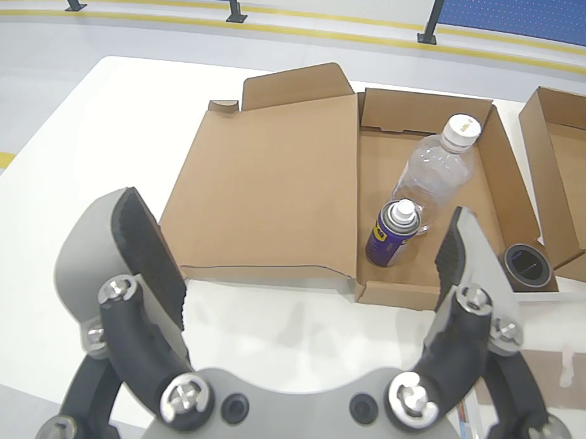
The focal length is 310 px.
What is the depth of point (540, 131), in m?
0.472
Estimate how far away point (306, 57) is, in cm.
210.8
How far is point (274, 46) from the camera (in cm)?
218.9
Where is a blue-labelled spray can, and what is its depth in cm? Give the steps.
Position in the image: (397, 222)
Edges: (376, 220), (407, 243)
Span in pixels = √((407 − 376)² + (243 − 220)²) = 39 px
Physical span ≈ 4.0 cm
Distance = focal length × physical span ÷ span in pixels = 310 × 4.0 ÷ 39 = 31.8 cm
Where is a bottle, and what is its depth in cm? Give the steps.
Position in the image: (440, 165)
Edges: (414, 150), (459, 187)
Span in pixels = √((459 − 414)² + (187 − 150)²) = 58 px
Physical span ≈ 6.1 cm
Distance = focal length × physical span ÷ span in pixels = 310 × 6.1 ÷ 58 = 32.6 cm
